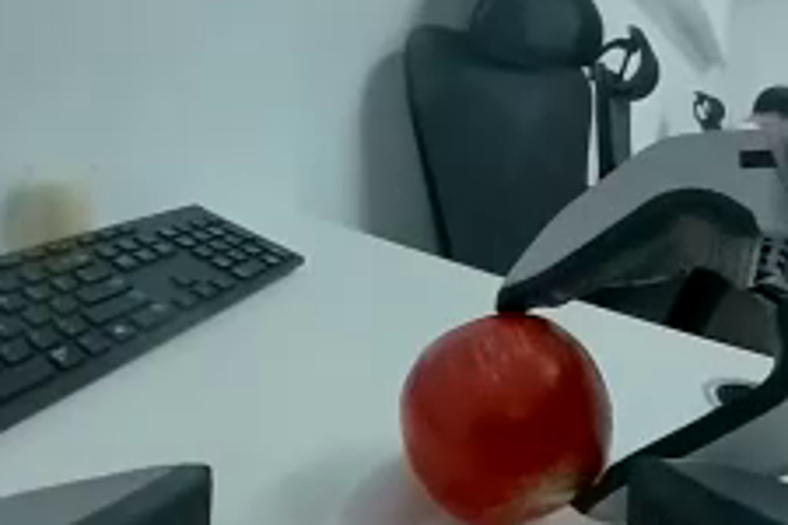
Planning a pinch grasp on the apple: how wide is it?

7.1 centimetres.

